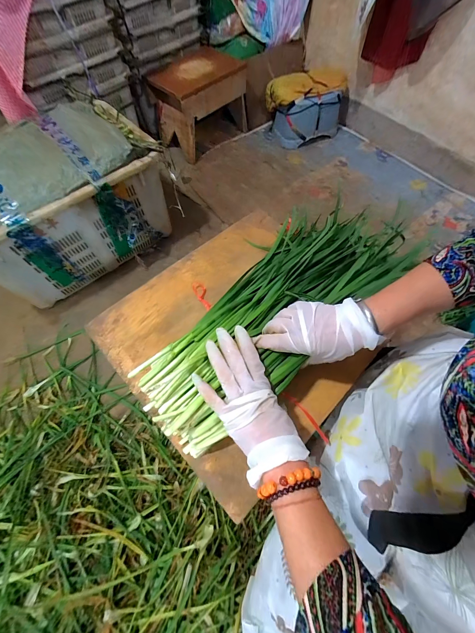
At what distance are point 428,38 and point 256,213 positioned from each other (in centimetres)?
106.9

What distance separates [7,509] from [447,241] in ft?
5.576

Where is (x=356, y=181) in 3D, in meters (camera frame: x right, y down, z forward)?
(0.576, -0.653, 1.248)

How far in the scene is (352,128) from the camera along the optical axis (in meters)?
1.307

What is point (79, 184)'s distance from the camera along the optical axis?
0.727 metres

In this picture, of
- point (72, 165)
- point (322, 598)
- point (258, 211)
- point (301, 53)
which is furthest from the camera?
point (301, 53)

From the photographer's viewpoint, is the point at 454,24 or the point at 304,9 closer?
the point at 454,24

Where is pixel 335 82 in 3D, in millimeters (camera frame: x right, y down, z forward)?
(437, -1048, 1157)

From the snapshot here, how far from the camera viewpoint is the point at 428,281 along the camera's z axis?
0.301m

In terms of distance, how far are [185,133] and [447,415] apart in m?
1.472

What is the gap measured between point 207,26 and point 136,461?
1.707 meters

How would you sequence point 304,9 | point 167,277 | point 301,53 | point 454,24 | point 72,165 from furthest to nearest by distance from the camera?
point 301,53 → point 304,9 → point 454,24 → point 72,165 → point 167,277

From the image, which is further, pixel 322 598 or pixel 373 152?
pixel 373 152

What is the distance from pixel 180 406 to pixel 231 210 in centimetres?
103.8

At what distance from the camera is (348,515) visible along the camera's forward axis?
0.341 meters

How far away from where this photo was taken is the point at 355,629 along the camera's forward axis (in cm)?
17.0

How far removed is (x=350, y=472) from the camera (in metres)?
0.354

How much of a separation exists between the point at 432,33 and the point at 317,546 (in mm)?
1532

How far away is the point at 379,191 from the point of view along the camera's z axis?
3.924 feet

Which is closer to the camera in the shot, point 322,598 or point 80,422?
point 322,598

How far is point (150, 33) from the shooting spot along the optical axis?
1056 millimetres

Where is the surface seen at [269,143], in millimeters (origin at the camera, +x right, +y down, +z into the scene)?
(165, -893, 1330)

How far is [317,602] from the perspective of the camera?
18.6 centimetres
